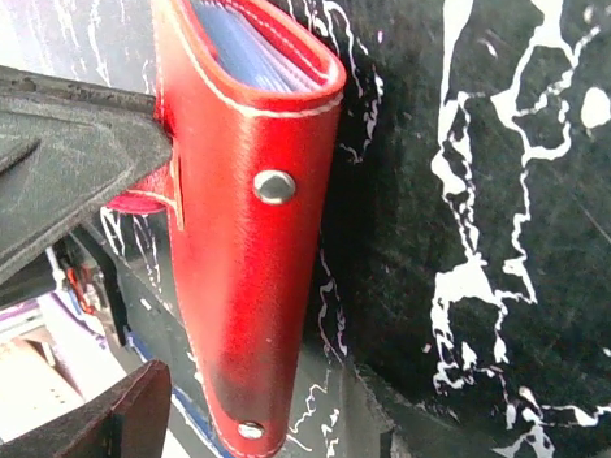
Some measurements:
Please report the distance between the fingertips and the card holder seen at column 251, row 78. Give it in m. Round it. Number only.
Answer: 0.08
